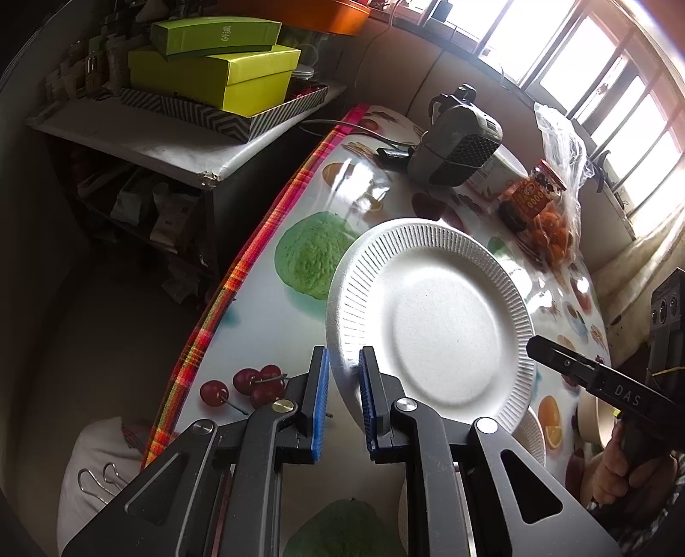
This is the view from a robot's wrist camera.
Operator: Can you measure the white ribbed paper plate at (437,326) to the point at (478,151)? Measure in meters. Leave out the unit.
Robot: 0.255
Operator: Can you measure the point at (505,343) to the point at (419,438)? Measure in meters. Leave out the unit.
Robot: 0.150
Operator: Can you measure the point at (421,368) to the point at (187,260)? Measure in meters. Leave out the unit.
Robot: 0.483
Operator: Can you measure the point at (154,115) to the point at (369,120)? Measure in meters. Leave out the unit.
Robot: 0.359
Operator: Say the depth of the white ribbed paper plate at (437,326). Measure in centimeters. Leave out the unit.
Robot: 16.0
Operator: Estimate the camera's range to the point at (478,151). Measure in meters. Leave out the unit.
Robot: 0.271
